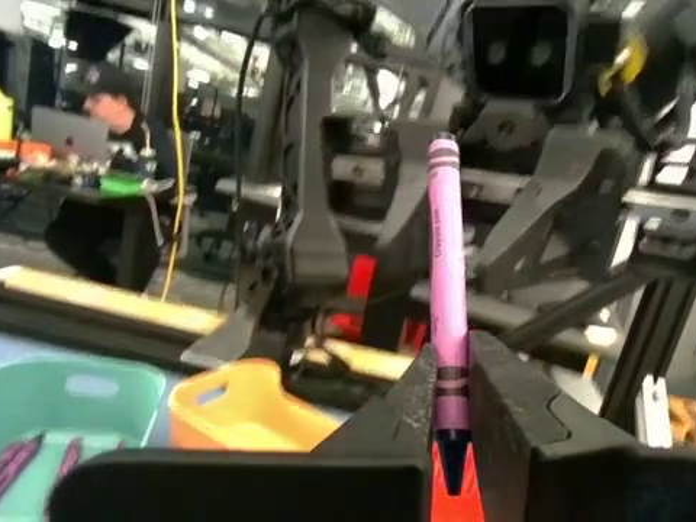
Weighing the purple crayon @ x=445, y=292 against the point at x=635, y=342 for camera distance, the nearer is the purple crayon @ x=445, y=292.
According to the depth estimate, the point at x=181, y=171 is 222.8 centimetres from the camera.
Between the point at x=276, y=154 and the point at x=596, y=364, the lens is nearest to the point at x=596, y=364.
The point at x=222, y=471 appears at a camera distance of 3.6 centimetres.
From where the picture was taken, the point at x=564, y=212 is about 16.9 centimetres away.
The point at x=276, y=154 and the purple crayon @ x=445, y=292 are 90.0 centimetres apart.
